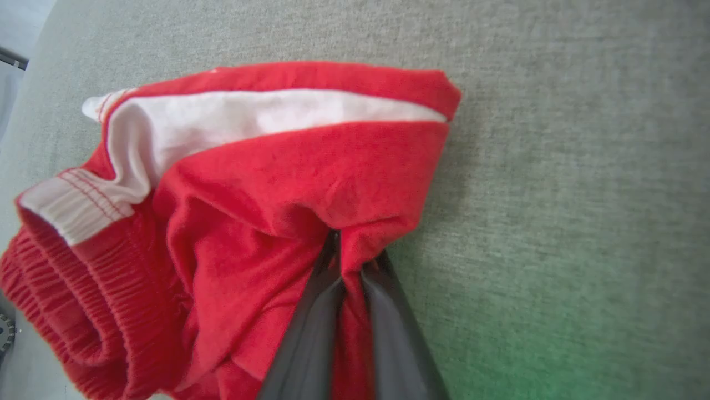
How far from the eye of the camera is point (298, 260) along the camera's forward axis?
0.088m

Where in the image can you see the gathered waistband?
(61, 300)

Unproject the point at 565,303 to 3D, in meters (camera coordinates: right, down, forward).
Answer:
(0.060, 0.029, 0.075)

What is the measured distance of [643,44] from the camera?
73 mm

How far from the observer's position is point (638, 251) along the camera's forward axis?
0.070 m

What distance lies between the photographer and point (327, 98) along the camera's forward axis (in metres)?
0.076

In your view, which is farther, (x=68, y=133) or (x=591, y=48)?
(x=68, y=133)

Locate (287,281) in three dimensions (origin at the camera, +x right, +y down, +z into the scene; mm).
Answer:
(-21, 26, 86)

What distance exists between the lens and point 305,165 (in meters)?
0.076

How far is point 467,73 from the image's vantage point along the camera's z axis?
91 millimetres

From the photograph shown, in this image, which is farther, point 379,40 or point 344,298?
point 379,40

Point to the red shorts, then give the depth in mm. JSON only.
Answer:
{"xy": [267, 184], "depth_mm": 79}

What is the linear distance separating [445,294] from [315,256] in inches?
1.72

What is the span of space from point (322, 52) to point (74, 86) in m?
0.247

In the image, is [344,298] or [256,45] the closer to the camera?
[344,298]

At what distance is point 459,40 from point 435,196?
0.055 metres

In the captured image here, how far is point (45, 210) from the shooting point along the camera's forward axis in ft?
0.260

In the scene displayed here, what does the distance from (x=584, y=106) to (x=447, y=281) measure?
0.066 m

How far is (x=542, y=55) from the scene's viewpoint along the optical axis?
0.083m
